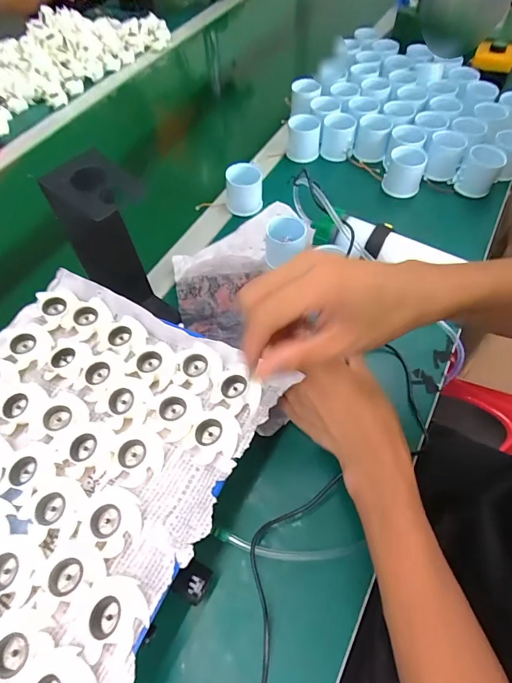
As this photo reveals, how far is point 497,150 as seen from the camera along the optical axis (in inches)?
21.73

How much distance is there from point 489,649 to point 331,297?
24.4cm

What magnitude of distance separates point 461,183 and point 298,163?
0.253 metres

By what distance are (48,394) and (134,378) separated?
3.10 inches

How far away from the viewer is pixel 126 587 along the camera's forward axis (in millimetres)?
255

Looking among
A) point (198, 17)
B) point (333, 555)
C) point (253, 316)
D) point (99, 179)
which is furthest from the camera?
point (198, 17)

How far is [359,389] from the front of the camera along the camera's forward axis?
313 millimetres

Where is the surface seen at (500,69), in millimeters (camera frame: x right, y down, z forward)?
(447, -496, 705)

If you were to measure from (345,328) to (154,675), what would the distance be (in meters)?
0.315

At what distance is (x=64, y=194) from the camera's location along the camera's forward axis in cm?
28.9

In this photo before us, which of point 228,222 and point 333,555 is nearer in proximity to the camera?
point 333,555

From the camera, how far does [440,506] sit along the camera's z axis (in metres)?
0.432

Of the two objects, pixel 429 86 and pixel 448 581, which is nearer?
pixel 448 581

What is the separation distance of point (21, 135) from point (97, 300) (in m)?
0.649

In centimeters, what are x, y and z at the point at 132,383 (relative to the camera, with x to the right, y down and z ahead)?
(-10.5, 3.6, 32.9)

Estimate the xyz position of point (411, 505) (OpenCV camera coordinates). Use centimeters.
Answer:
(11.6, 12.2, 28.8)

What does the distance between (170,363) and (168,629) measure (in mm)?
221

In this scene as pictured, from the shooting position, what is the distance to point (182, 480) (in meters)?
0.296

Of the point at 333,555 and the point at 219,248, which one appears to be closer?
the point at 333,555

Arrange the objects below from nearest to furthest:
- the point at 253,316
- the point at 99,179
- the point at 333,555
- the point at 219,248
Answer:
the point at 253,316 → the point at 99,179 → the point at 333,555 → the point at 219,248

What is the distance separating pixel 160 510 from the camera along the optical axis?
28.5 centimetres

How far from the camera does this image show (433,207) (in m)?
0.581

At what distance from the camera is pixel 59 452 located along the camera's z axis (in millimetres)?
308
